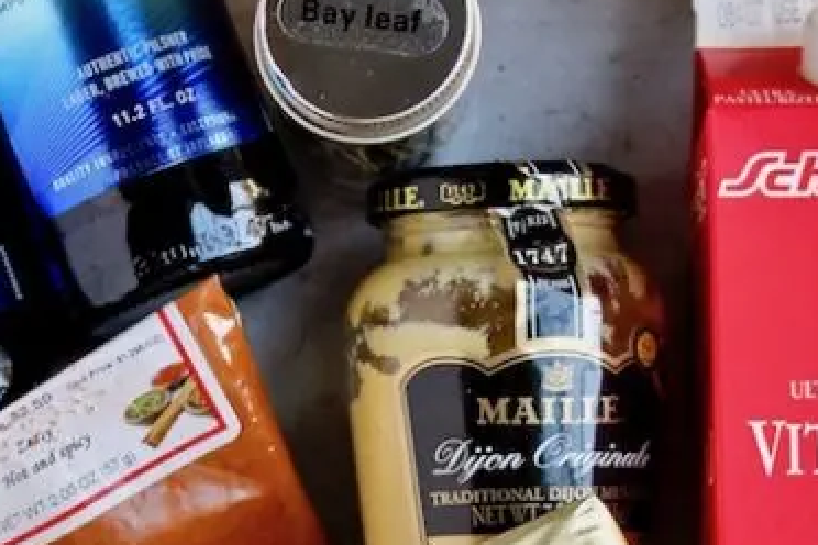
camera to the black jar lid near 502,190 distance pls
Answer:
64.2 cm.
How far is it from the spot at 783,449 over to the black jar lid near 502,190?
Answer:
7.7 cm.
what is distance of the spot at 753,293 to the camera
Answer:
62.8 cm.
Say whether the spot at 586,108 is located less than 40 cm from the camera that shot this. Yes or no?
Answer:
No.
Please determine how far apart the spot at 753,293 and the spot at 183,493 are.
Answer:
12.5 cm.
